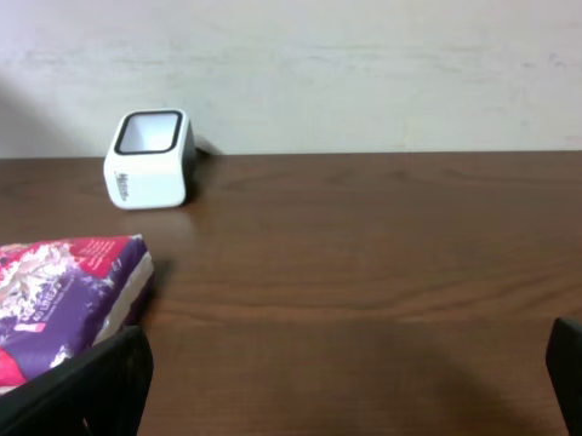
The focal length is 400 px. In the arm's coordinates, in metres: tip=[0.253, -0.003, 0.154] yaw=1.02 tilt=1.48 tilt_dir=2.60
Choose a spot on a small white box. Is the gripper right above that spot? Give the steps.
Small white box: pixel (149, 158)
Going straight down, the gripper lands: below the picture
Gap right in the picture ≈ -0.225 m
Gap up in the picture ≈ 0.355 m
Picture right, in the arm's axes = (cos(yaw), sin(yaw)) = (cos(1.02), sin(1.02)) = (0.523, 0.852)
Picture up, in the arm's axes = (-sin(yaw), cos(yaw)) = (-0.852, 0.523)
Move = gap right × picture right + gap up × picture up = -0.225 × (0.523, 0.852) + 0.355 × (-0.852, 0.523) = (-0.420, -0.006) m
Goal = tip + move = (0.253, -0.003) + (-0.420, -0.006) = (-0.167, -0.009) m
Distance to move = √((-0.420)² + (-0.006)²) = 0.420 m
Lined up (within 0.02 m)? 0.420 ≥ 0.02, so no
